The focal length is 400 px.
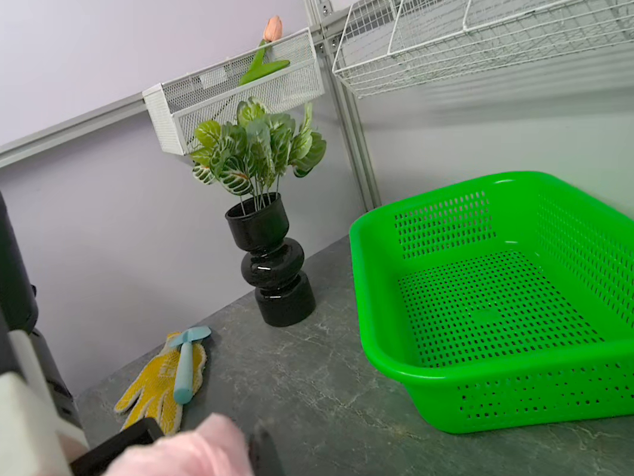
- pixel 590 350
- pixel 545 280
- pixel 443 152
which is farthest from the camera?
pixel 443 152

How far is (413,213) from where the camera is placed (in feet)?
2.171

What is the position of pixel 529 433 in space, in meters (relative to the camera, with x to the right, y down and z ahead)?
(0.176, 0.158, 0.395)

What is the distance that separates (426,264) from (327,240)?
269 mm

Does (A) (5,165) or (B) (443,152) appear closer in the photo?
(A) (5,165)

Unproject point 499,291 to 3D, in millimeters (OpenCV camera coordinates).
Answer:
(224, 63, 573)

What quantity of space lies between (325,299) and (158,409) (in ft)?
0.985

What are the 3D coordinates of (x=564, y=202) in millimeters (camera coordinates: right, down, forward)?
(282, -39, 542)

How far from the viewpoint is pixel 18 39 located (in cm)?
53.3

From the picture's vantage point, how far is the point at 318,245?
877 mm

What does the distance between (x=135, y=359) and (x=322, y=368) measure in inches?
13.82

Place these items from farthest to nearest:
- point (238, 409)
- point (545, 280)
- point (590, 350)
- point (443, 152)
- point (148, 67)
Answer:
point (443, 152)
point (148, 67)
point (545, 280)
point (238, 409)
point (590, 350)

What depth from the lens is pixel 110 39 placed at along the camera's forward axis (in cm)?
60.4

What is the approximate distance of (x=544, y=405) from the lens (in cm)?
37.8

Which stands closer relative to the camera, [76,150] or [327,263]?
[76,150]

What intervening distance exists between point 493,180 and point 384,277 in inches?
7.88

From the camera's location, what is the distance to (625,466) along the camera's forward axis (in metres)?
0.357

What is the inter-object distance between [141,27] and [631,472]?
771 millimetres

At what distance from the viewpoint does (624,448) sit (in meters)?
0.368

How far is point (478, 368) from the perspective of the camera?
1.125ft

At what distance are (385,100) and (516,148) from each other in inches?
10.25

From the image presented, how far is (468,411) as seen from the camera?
385 millimetres

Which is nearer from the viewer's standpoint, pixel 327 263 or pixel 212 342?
pixel 212 342
